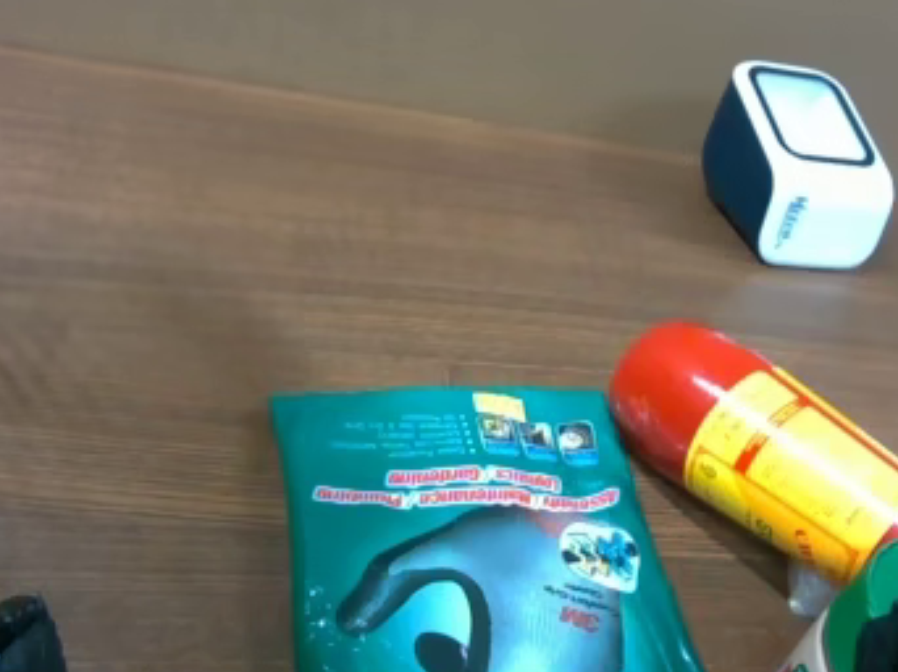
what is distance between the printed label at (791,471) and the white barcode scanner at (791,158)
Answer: About 27.6 centimetres.
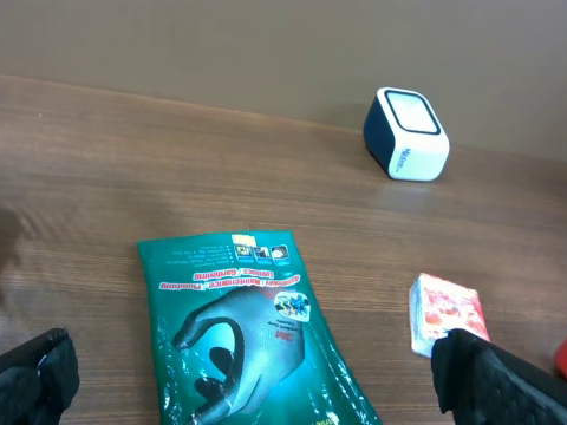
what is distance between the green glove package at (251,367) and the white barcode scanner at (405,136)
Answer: About 38.4 centimetres.
